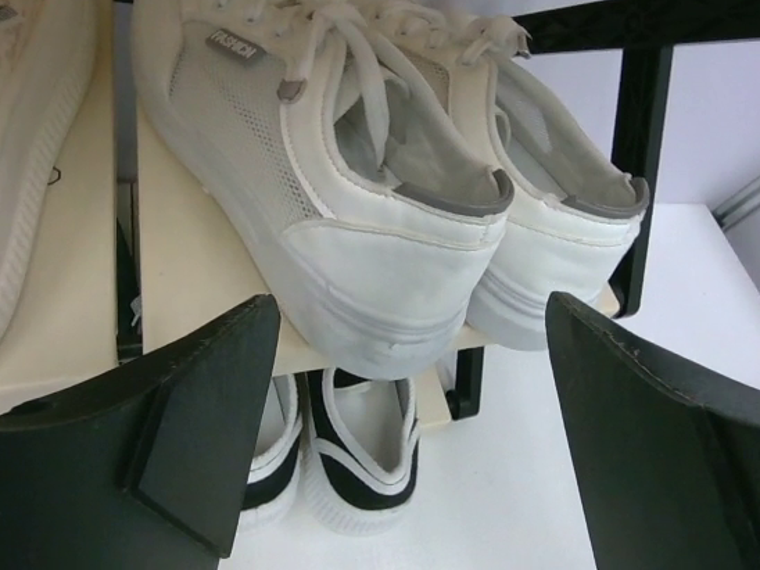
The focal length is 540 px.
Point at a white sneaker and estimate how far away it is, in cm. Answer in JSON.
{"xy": [366, 212], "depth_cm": 17.4}
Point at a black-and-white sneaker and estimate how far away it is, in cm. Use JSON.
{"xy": [275, 473], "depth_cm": 30.6}
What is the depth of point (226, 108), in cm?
20.2
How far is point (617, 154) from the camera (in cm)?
29.8
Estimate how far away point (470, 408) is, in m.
0.458
